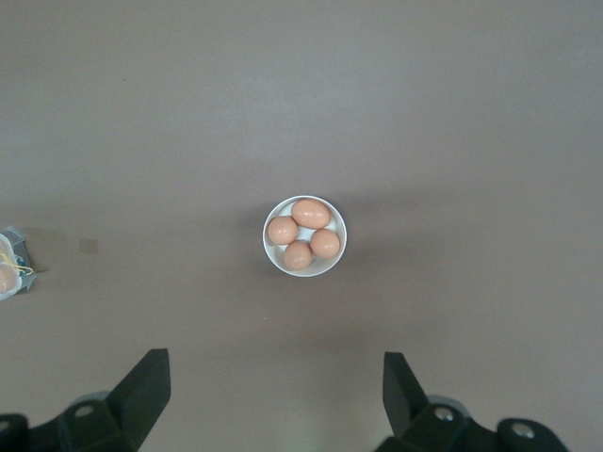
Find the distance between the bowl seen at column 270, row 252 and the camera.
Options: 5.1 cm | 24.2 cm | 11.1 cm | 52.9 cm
52.9 cm
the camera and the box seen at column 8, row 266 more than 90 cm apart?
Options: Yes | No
No
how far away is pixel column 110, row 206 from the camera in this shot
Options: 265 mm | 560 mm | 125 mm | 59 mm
560 mm
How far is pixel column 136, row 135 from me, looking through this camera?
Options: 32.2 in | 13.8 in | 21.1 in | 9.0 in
21.1 in
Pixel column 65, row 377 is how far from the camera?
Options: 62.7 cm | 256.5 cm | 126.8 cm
62.7 cm
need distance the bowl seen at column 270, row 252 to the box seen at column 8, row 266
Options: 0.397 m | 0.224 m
0.397 m
